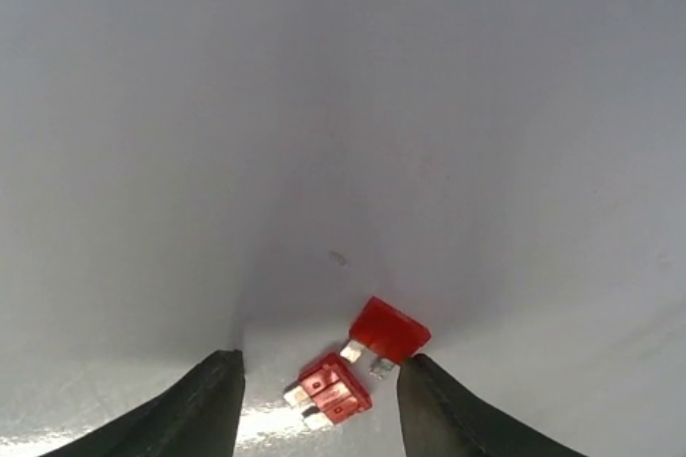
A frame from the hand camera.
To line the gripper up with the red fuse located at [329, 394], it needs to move 0.5 cm right.
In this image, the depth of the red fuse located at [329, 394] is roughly 15.7 cm.
